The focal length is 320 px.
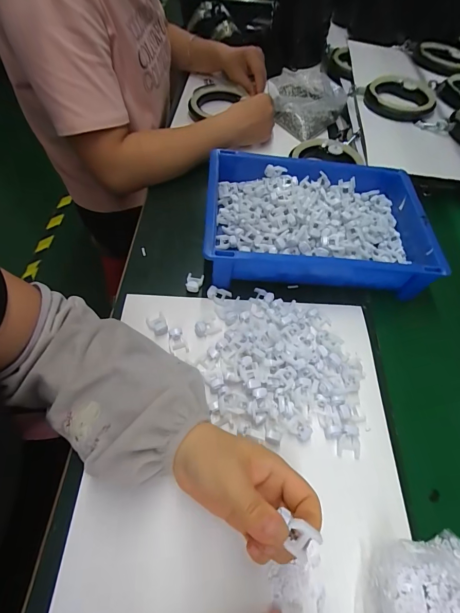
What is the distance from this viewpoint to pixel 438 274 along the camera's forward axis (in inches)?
15.21

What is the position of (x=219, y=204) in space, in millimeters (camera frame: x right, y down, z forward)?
(-15, -152, 477)

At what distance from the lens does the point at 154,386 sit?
285 millimetres

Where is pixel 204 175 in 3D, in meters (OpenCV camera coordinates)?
(-0.043, -0.223, 0.541)

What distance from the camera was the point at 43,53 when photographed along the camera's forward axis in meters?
0.400

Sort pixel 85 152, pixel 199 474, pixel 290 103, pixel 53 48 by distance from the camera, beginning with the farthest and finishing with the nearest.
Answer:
1. pixel 290 103
2. pixel 85 152
3. pixel 53 48
4. pixel 199 474

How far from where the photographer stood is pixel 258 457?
0.803ft

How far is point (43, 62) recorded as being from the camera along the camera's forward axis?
1.340ft

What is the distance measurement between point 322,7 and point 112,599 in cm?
99.5

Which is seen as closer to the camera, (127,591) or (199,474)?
(199,474)

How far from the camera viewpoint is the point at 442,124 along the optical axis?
1.844 feet

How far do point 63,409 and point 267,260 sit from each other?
0.262 meters

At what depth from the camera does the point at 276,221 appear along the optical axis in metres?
0.432

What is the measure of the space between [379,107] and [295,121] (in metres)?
0.161

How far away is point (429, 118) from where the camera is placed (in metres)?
0.585

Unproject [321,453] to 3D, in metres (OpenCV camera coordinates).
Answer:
(0.093, 0.151, 0.326)

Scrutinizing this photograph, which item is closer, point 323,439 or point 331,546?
point 331,546

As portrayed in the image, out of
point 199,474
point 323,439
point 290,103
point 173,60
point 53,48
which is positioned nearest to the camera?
point 199,474

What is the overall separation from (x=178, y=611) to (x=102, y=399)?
18.4cm

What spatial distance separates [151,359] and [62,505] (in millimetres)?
154

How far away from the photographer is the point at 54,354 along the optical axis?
29.3cm

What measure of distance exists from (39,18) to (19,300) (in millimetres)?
362
